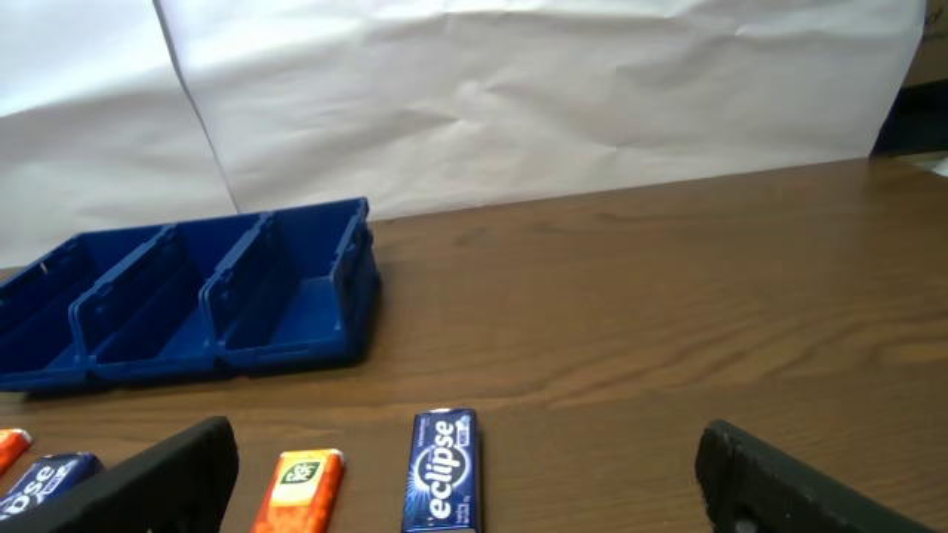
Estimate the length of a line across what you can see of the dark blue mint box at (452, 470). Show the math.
Physical span ~ 3.8 cm
Edge pixels: (409, 470), (479, 470)
Span in pixels = 479 - 409 = 70 px
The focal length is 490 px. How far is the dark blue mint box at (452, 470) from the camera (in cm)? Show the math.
Depth = focal length * physical span / span in pixels = 490 * 3.8 / 70 = 26.6 cm
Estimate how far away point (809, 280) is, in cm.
41.0
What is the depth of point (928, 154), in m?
0.744
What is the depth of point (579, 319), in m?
0.404
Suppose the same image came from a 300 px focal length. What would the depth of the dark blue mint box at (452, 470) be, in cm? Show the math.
Depth = focal length * physical span / span in pixels = 300 * 3.8 / 70 = 16.3 cm
